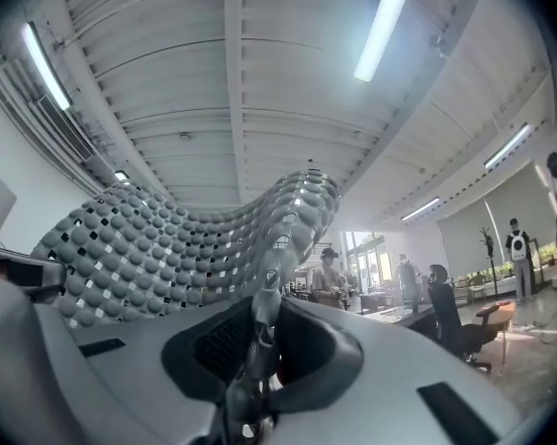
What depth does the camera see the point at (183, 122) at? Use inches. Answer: 57.5
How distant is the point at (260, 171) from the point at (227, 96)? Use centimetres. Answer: 125.4
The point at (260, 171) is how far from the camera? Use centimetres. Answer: 240.7
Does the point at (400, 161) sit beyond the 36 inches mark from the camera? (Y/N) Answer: Y
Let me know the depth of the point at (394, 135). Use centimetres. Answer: 152.5
